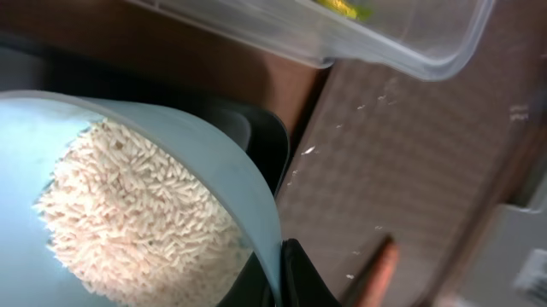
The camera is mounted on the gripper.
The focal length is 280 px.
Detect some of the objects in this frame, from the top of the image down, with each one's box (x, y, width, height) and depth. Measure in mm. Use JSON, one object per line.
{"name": "clear plastic container", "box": [127, 0, 367, 80], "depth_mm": 121}
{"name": "black plastic tray", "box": [0, 32, 290, 163], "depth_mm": 136}
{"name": "orange carrot", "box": [354, 241, 45, 66], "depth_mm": 278}

